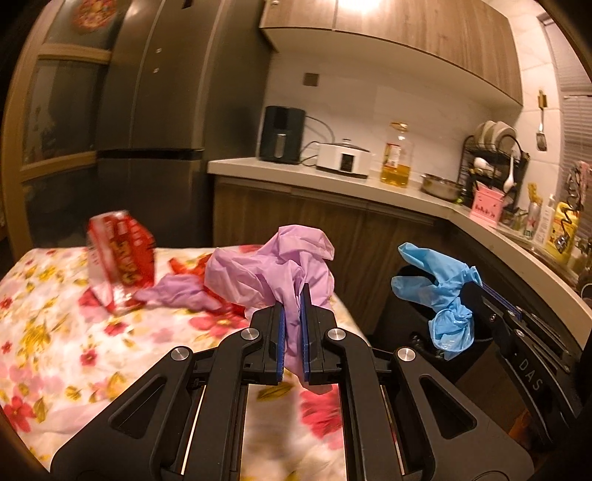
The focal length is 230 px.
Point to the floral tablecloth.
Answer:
[55,295]

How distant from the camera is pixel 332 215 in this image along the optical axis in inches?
32.56

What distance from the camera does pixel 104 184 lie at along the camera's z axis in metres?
0.825

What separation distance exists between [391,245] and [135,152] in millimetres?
1127

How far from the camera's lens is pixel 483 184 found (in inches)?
34.58

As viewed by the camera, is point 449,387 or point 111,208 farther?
point 111,208

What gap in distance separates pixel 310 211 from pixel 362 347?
0.780m

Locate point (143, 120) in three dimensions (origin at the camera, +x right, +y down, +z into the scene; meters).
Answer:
(-0.609, -0.468, 0.677)

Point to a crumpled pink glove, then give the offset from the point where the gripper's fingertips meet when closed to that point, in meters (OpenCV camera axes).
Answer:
(273, 270), offset (-0.010, -0.016, -0.010)

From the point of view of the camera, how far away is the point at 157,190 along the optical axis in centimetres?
77.2

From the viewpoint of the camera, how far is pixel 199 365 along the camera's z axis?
6.5 cm

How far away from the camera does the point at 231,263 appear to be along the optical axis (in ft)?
0.397

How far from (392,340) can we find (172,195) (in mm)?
835

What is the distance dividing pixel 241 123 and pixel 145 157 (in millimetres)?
501

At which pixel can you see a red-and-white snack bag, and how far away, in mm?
(120,259), 250 mm

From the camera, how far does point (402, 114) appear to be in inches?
43.24

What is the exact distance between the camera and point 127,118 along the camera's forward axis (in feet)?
2.248

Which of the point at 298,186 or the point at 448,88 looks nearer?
the point at 298,186

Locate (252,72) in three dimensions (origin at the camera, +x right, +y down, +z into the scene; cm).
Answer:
(-21.0, -84.6, 93.5)

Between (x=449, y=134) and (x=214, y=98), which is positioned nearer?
(x=214, y=98)
